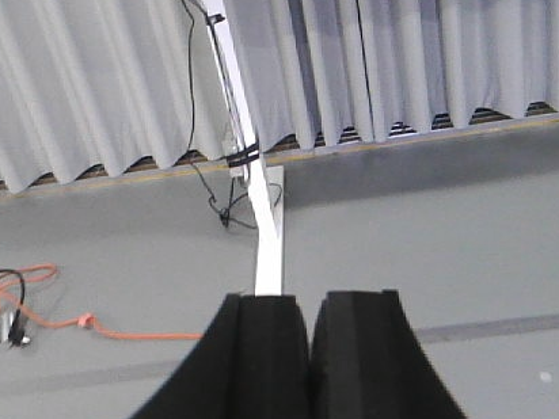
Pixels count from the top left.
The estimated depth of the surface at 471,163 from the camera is 185 cm.
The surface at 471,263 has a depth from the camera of 151 cm.
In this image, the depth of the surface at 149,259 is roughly 175 cm.
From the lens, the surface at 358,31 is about 182 cm away.
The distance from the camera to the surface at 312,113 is 199 cm.
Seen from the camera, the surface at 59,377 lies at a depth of 145 cm.
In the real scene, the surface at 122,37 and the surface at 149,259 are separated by 63 cm, point to point.
